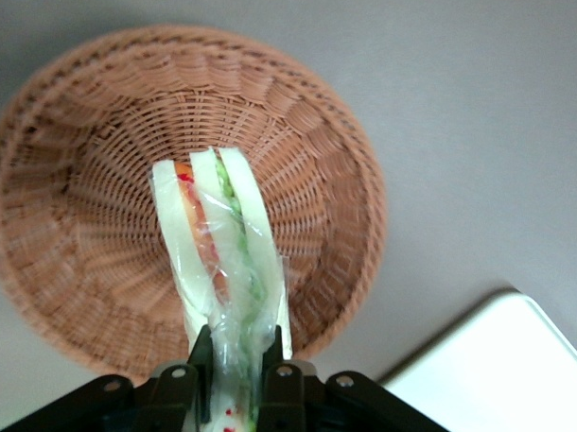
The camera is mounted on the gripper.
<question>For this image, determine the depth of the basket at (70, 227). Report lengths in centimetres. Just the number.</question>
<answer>29.9</answer>
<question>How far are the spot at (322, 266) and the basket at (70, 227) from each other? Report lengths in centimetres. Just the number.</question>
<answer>21.6</answer>
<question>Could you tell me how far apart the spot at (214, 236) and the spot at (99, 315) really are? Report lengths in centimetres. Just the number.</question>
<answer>22.9</answer>
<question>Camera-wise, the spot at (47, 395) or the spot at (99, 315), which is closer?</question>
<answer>spot at (99, 315)</answer>
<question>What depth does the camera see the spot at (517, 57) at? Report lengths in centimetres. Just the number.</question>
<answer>30.4</answer>
